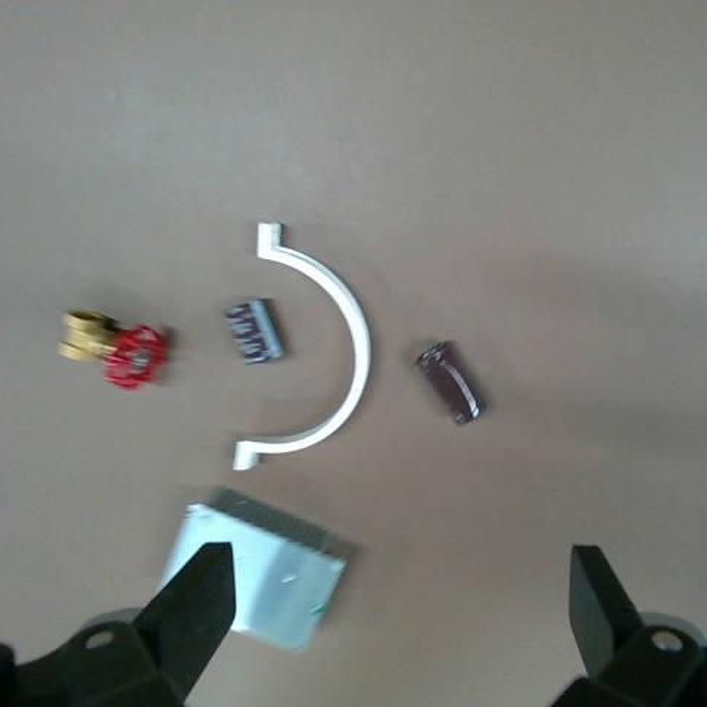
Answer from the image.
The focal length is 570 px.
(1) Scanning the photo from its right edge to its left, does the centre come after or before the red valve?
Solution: before
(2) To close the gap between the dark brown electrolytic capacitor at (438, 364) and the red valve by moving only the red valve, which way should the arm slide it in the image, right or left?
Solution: right
